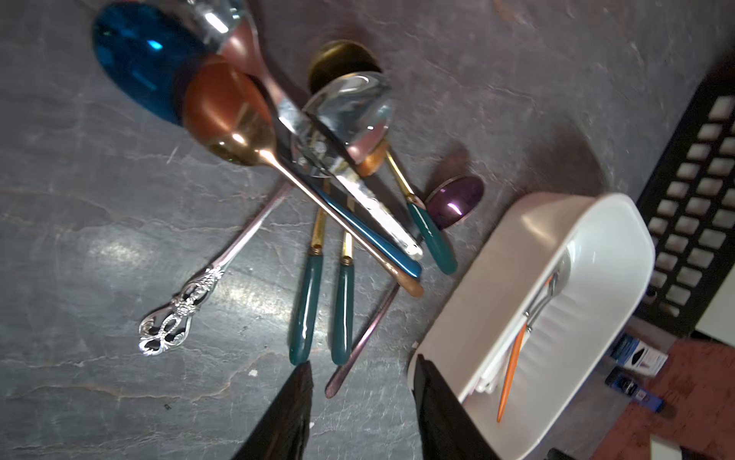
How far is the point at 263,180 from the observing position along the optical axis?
0.156m

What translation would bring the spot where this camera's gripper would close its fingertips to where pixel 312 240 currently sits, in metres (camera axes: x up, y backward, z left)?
(0.043, -0.084, 0.037)

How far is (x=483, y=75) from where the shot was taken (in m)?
0.190

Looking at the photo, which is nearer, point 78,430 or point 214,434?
point 78,430

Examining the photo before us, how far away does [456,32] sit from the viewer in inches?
6.83

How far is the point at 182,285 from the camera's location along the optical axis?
6.17 inches

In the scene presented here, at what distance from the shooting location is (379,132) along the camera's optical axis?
0.479 feet

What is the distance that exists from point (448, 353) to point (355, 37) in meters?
0.222

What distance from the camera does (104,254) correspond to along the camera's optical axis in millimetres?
138

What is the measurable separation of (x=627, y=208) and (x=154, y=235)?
1.051ft

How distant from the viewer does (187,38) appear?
0.110 m

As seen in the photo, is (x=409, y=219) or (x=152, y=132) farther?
(x=409, y=219)

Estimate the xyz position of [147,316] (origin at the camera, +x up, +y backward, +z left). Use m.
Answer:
(-0.049, -0.153, 0.129)

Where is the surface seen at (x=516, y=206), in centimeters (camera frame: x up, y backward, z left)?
(1.8, -22.9, -13.5)

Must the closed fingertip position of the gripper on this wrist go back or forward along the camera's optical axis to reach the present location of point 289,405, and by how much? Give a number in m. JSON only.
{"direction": "back", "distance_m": 0.024}

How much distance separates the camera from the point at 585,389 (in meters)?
0.441

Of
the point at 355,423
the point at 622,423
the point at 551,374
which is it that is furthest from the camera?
the point at 622,423

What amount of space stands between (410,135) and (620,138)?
255mm

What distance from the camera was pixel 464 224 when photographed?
0.226 metres

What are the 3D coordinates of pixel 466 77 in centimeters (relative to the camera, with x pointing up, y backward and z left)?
(10.2, -18.6, -7.3)

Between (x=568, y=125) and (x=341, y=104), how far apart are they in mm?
228

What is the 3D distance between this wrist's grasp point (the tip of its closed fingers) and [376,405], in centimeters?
19.6

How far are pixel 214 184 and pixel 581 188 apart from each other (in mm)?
339

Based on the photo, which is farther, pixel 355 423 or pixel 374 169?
pixel 355 423

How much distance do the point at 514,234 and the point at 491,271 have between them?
0.034m

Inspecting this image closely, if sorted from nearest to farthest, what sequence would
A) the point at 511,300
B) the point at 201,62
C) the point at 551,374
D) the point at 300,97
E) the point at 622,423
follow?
the point at 201,62 → the point at 300,97 → the point at 511,300 → the point at 551,374 → the point at 622,423

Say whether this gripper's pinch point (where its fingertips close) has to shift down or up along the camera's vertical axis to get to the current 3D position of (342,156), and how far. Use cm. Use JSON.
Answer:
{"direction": "up", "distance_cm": 9.0}
